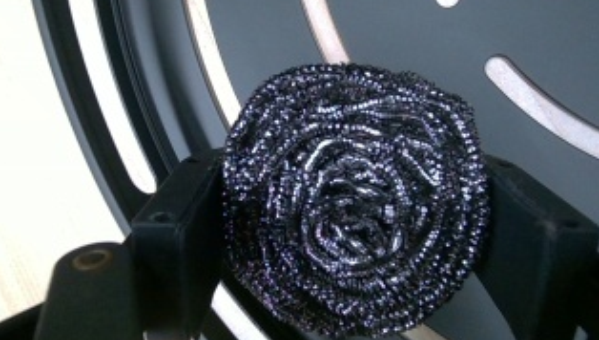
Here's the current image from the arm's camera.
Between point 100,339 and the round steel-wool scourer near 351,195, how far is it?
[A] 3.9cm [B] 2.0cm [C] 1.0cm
A
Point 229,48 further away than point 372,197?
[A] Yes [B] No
A
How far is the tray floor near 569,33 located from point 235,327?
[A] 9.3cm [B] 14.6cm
B
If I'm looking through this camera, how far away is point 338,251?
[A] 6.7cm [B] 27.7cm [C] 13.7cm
A
